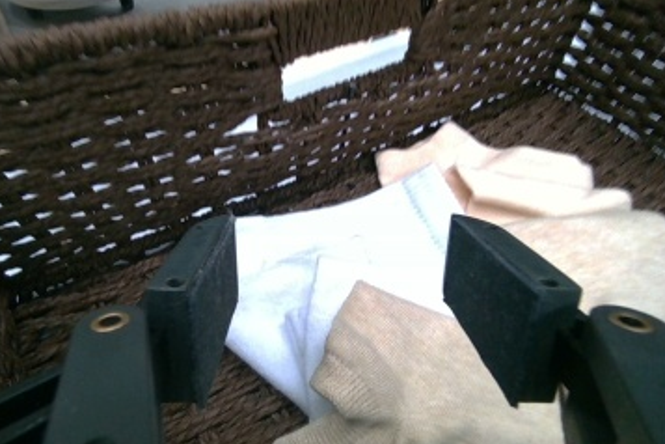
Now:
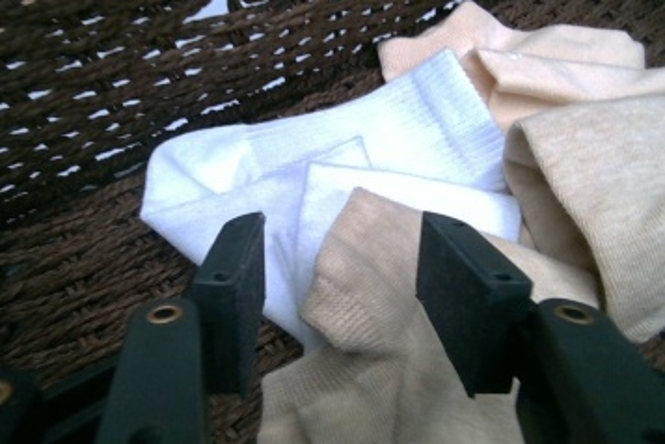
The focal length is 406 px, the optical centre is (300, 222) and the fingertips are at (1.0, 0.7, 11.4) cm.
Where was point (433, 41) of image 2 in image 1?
[421, 154]
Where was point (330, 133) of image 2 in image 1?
[335, 227]
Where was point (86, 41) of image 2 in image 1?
[146, 150]
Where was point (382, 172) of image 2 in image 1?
[379, 267]
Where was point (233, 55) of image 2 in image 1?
[258, 161]
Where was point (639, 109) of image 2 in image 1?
[582, 225]
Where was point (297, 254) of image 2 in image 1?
[306, 333]
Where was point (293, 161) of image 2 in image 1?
[303, 250]
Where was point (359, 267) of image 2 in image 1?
[360, 346]
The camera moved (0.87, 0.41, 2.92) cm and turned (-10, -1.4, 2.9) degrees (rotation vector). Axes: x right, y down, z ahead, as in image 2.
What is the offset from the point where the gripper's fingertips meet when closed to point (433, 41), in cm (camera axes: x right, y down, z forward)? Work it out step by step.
Match in image 1: (421, 154)
Lens distortion: small
Without the rotation = (421, 154) rotated by (10, 1.4, -2.9) degrees = (432, 71)
Disparity in y = 71 - 41 = 30 px
Pixels from centre = 71 - 222 = -151 px
Depth = (focal length × move down - pixels from centre × move ahead) / disparity = (406 × 0.41 - (-151) × 2.92) / 30 = (166.46 - (-440.92)) / 30 = 607.38 / 30 = 20.2 cm
Right of the camera = (x - centre x) × depth / focal length = (433 - 300) × 20.2 / 406 = 6.6 cm
Down from the camera = (y - centre y) × depth / focal length = (41 - 222) × 20.2 / 406 = -9.0 cm
Offset = (right, down, depth) - fingertips = (6.6, -9.0, 20.2) - (1.0, 0.7, 11.4) = (5.6, -9.7, 8.8) cm
Is that point where the fingertips would close? no
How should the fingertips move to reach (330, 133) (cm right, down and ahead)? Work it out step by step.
Match in image 1: (335, 227)
Lens distortion: small
Without the rotation = (335, 227) rotated by (10, 1.4, -2.9) degrees = (344, 153)
Disparity in y = 153 - 133 = 20 px
Pixels from centre = 153 - 222 = -69 px
Depth = (focal length × move down - pixels from centre × move ahead) / disparity = (406 × 0.41 - (-69) × 2.92) / 20 = (166.46 - (-201.48)) / 20 = 367.94 / 20 = 18.4 cm
Right of the camera = (x - centre x) × depth / focal length = (330 - 300) × 18.4 / 406 = 1.4 cm
Down from the camera = (y - centre y) × depth / focal length = (133 - 222) × 18.4 / 406 = -4.0 cm
Offset = (right, down, depth) - fingertips = (1.4, -4.0, 18.4) - (1.0, 0.7, 11.4) = (0.4, -4.7, 7.0) cm
Is that point where the fingertips would close? no
